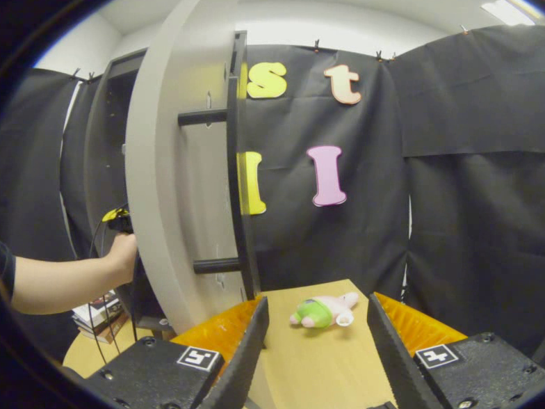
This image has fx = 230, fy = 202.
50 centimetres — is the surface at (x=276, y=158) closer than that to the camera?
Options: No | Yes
No
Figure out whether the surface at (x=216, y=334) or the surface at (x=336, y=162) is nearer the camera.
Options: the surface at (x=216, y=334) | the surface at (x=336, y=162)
the surface at (x=216, y=334)
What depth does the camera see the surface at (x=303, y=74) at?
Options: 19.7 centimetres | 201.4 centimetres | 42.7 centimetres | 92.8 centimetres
92.8 centimetres
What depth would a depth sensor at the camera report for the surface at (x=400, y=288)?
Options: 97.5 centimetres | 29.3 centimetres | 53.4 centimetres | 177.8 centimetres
97.5 centimetres
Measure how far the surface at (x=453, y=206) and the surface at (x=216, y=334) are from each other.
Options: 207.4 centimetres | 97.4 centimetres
97.4 centimetres
